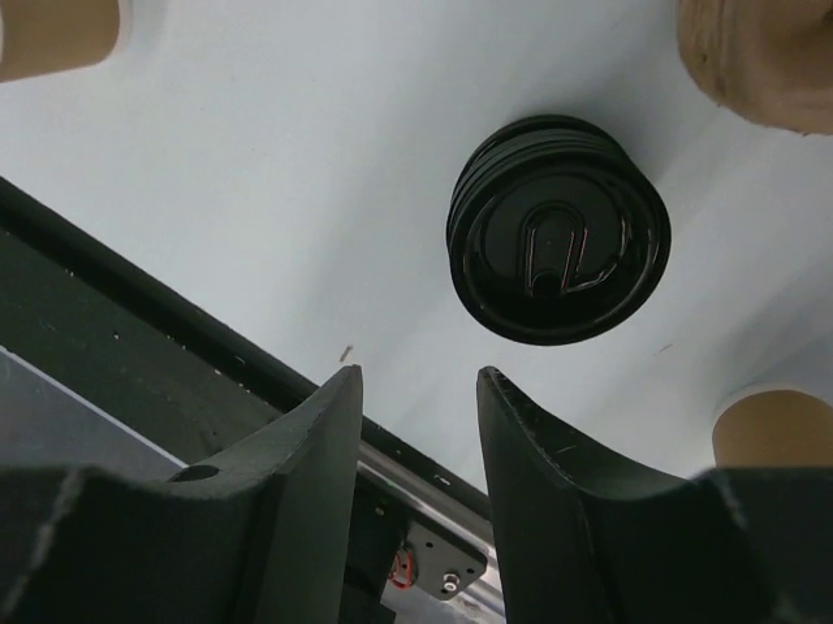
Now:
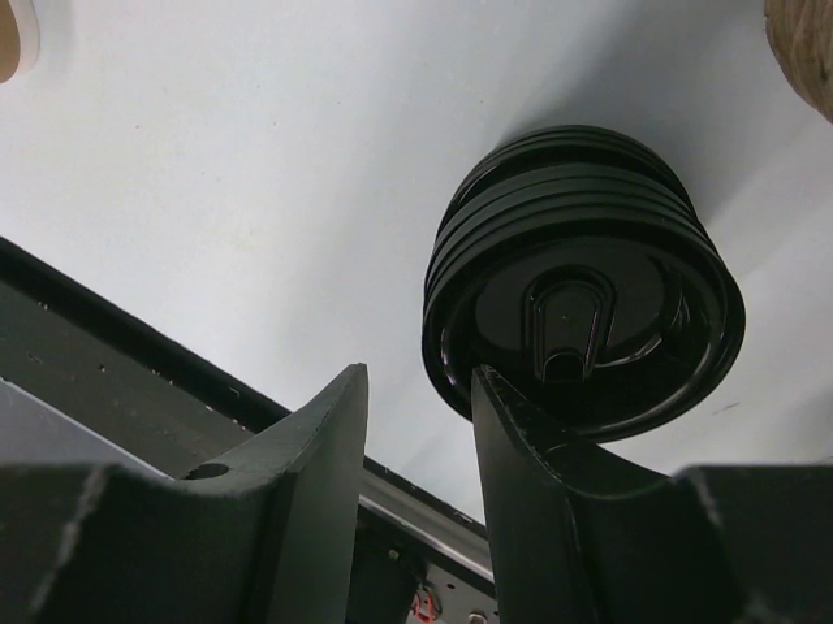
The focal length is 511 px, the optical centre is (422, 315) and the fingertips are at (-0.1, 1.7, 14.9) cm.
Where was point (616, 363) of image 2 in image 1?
[584, 284]
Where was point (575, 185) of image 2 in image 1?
[558, 137]
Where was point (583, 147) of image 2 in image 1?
[563, 122]
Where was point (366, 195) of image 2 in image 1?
[389, 169]
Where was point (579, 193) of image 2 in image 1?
[561, 141]
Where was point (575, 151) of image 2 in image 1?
[558, 123]
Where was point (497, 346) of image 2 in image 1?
[499, 272]
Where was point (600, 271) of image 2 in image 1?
[574, 205]
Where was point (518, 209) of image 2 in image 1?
[518, 152]
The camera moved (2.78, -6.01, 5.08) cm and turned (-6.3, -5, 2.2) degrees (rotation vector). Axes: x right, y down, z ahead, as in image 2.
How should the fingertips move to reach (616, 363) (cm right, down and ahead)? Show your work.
In image 1: (584, 284)
Lens distortion: small
Without the rotation = (584, 284) rotated by (6.3, 5, -2.2) degrees = (635, 218)
Disparity in y = 218 - 363 = -145 px
Pixels from centre = 218 - 315 = -97 px
Depth = (focal length * move down - pixels from centre * move ahead) / disparity = (511 * (-6.01) - (-97) * 5.08) / (-145) = (-3071.11 - (-492.76)) / (-145) = -2578.35 / (-145) = 17.8 cm
Right of the camera = (x - centre x) * depth / focal length = (616 - 422) * 17.8 / 511 = 6.8 cm
Down from the camera = (y - centre y) * depth / focal length = (363 - 315) * 17.8 / 511 = 1.7 cm
From the fingertips = (right, down, depth) - fingertips = (6.8, 1.7, 17.8) - (-0.1, 1.7, 14.9) = (6.9, 0.0, 2.9) cm
Between the fingers? no
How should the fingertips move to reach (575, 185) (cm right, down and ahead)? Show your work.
In image 1: (558, 137)
Lens distortion: small
Without the rotation = (558, 137) rotated by (6.3, 5, -2.2) degrees = (606, 59)
Disparity in y = 59 - 185 = -126 px
Pixels from centre = 59 - 315 = -256 px
Depth = (focal length * move down - pixels from centre * move ahead) / disparity = (511 * (-6.01) - (-256) * 5.08) / (-126) = (-3071.11 - (-1300.48)) / (-126) = -1770.63 / (-126) = 14.1 cm
Right of the camera = (x - centre x) * depth / focal length = (575 - 422) * 14.1 / 511 = 4.2 cm
Down from the camera = (y - centre y) * depth / focal length = (185 - 315) * 14.1 / 511 = -3.6 cm
From the fingertips = (right, down, depth) - fingertips = (4.2, -3.6, 14.1) - (-0.1, 1.7, 14.9) = (4.3, -5.3, -0.8) cm
Between the fingers? no
